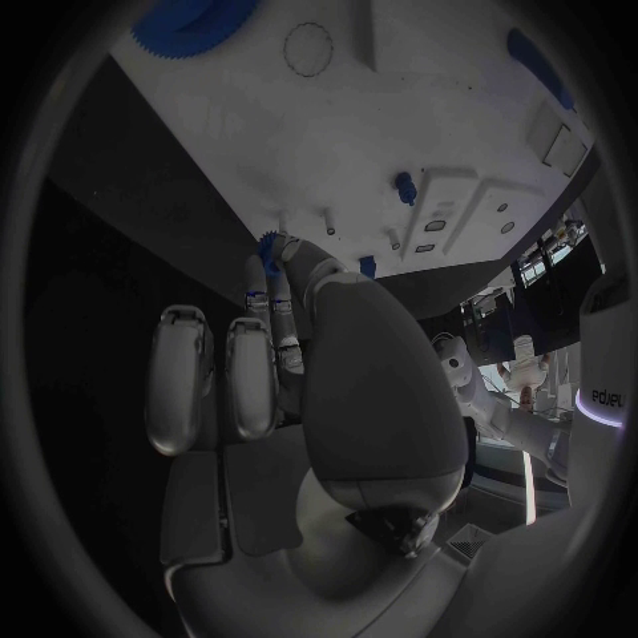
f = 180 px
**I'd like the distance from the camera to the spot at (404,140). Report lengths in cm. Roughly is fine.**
9 centimeters

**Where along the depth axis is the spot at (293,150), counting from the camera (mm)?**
94 millimeters

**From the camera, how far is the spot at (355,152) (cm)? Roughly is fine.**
10 centimeters

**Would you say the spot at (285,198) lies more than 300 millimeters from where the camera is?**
nope

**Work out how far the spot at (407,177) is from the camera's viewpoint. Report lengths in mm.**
109 millimeters

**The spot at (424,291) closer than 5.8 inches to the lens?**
nope

